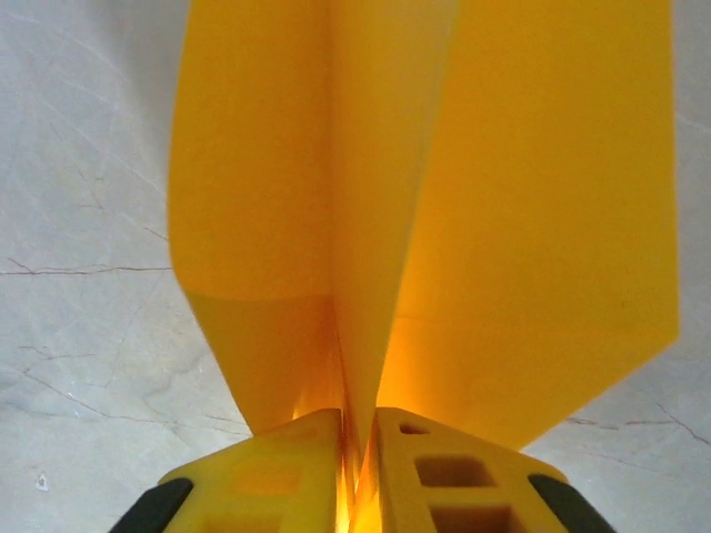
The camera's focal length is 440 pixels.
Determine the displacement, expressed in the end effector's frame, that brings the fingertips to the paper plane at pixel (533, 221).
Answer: right by 36 mm, up by 42 mm and forward by 17 mm
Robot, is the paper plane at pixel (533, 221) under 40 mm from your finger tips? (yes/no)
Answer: no
